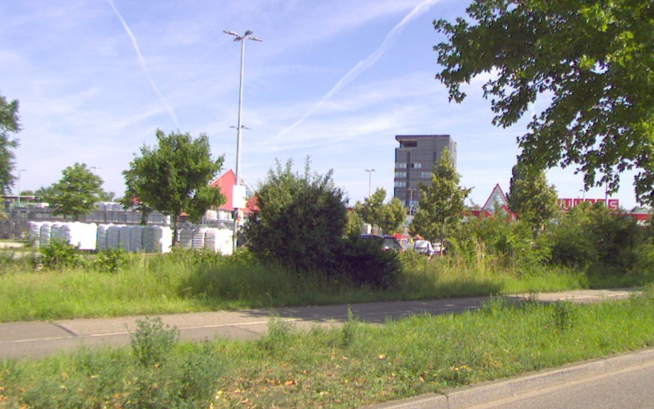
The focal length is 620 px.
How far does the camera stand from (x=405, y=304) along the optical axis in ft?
48.6

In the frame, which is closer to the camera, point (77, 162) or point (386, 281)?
point (386, 281)

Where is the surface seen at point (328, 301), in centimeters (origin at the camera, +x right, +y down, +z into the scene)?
(5, 227, 1485)

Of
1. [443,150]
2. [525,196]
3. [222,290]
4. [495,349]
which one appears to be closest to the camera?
[495,349]

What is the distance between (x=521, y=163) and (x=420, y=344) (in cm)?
1052

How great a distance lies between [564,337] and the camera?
8484 millimetres

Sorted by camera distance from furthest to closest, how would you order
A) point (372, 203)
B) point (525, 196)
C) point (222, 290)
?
point (372, 203), point (525, 196), point (222, 290)

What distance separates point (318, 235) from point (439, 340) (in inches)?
343

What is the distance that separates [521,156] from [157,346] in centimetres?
1172

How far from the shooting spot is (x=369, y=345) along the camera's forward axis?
790 cm

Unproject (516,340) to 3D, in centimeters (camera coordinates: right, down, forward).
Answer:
(264, 181, 837)

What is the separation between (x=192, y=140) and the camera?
3790cm

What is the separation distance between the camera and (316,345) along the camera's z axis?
823 cm

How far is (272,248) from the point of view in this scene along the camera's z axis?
55.9 ft

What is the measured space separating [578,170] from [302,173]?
289 inches

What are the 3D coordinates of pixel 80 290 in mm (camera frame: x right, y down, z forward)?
(-4933, 1671, 12627)

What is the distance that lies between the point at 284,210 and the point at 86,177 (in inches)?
1885

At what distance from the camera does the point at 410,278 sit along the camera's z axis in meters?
18.4

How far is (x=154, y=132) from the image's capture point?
3682 centimetres

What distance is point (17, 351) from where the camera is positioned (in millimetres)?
8116

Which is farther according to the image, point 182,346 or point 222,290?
point 222,290

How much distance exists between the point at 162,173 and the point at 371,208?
19877 millimetres
